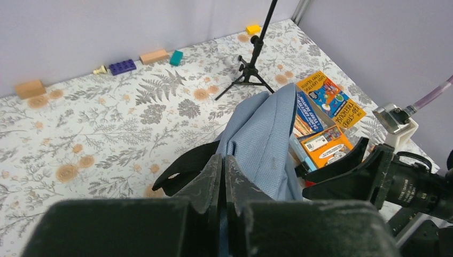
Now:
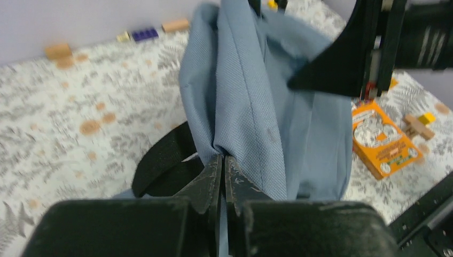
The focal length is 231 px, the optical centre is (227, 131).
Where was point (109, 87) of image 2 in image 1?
[86, 126]
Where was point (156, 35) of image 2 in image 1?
[134, 67]
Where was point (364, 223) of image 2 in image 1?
on the gripper
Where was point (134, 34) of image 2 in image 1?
[112, 67]
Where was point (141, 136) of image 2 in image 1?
[120, 180]
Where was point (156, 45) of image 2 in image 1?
[134, 78]
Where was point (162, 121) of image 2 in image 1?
[141, 162]
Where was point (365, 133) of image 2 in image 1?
hidden
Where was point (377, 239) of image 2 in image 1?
on the gripper
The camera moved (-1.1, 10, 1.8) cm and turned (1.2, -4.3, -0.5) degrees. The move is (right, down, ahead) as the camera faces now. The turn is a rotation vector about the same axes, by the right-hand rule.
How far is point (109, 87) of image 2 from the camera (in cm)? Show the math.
Same point in image 1: (86, 126)
Lens distortion: small
With the camera's turn undone = (86, 126) rotated by (-1.2, 4.3, 0.5) degrees = (109, 130)
Parallax in y = 130 − 87 = 43 px
Pixels from centre = 130 − 131 = -1 px
Depth = (focal length × move down − pixels from centre × move ahead) ÷ parallax = (231 × 10 − (-1) × 1.8) ÷ 43 = (2310 − (-1.8)) ÷ 43 = 2311.8 ÷ 43 = 53.8 cm
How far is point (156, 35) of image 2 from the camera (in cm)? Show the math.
Same point in image 1: (134, 67)
Lens distortion: small
With the camera's turn undone = (134, 67) rotated by (-1.2, 4.3, 0.5) degrees = (155, 73)
Parallax in y = 73 − 35 = 38 px
Pixels from centre = 73 − 131 = -58 px
Depth = (focal length × move down − pixels from centre × move ahead) ÷ parallax = (231 × 10 − (-58) × 1.8) ÷ 38 = (2310 − (-104.4)) ÷ 38 = 2414.4 ÷ 38 = 63.5 cm
